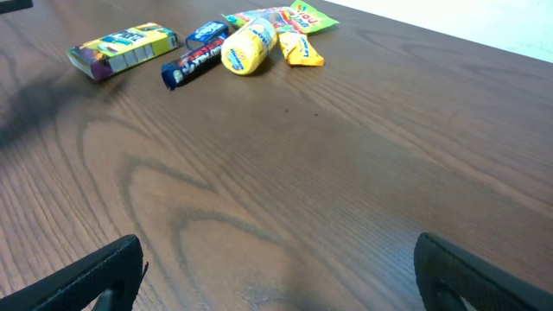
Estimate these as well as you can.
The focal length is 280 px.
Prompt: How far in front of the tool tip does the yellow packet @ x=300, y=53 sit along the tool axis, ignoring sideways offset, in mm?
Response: 379

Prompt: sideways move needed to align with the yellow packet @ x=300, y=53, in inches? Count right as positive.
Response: 1.5

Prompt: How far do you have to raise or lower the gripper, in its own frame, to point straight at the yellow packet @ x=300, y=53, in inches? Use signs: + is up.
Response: 1.3

